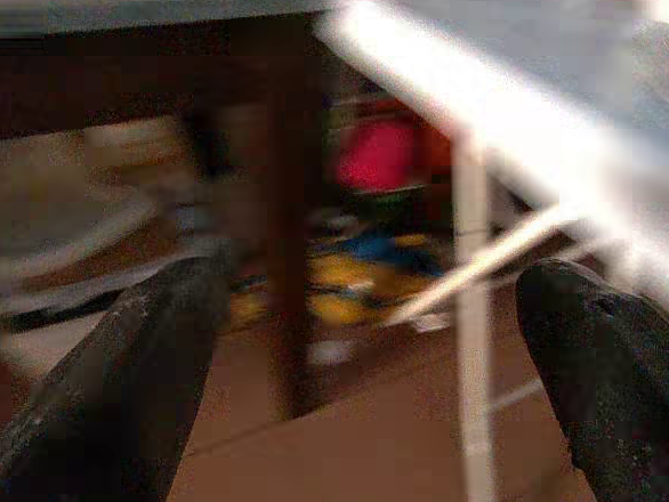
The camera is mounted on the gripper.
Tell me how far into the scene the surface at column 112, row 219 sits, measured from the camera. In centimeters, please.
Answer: It's about 81.8 centimeters away.
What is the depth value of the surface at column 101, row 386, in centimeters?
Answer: Its depth is about 6.1 centimeters.
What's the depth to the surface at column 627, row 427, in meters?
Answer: Approximately 0.065 meters.
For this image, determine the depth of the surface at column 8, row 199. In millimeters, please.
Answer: It's 826 millimeters away.
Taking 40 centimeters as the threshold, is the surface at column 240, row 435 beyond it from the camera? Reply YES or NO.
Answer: YES.
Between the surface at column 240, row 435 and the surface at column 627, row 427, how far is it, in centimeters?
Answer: Around 82.7 centimeters.
